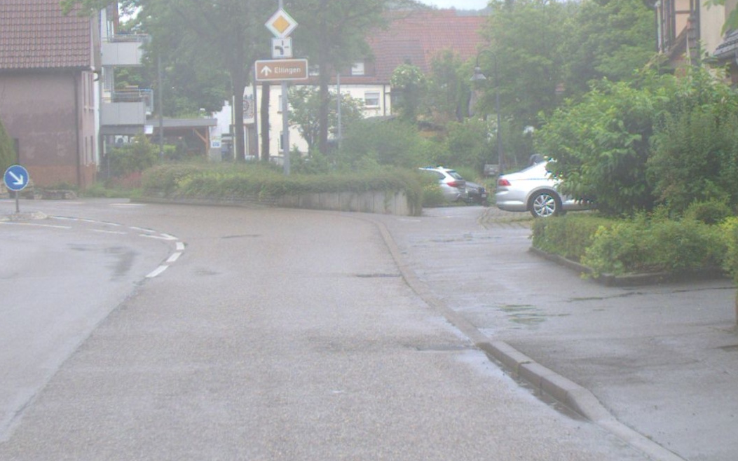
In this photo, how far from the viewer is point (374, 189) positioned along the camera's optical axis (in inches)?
2319

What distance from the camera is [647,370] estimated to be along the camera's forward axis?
16.6 metres

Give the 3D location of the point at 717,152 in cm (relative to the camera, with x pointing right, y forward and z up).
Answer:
(404, 2797, 90)

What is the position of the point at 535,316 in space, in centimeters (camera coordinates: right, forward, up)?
(157, 2257, -80)

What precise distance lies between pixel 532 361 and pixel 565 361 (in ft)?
0.79

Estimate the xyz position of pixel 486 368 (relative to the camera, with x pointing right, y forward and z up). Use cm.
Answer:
(85, 1745, -99)

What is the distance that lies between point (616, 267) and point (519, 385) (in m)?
10.0

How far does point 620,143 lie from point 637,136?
0.30 m

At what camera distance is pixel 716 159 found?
2787cm

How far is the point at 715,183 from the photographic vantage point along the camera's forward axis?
27921 millimetres

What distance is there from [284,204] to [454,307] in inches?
1376

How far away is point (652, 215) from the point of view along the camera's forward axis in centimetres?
2997

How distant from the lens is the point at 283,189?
195ft

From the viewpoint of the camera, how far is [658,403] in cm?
1439

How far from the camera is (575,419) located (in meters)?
14.3

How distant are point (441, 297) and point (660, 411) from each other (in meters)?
12.0

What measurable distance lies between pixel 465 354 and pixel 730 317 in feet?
10.9

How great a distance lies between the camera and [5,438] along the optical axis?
13.2m
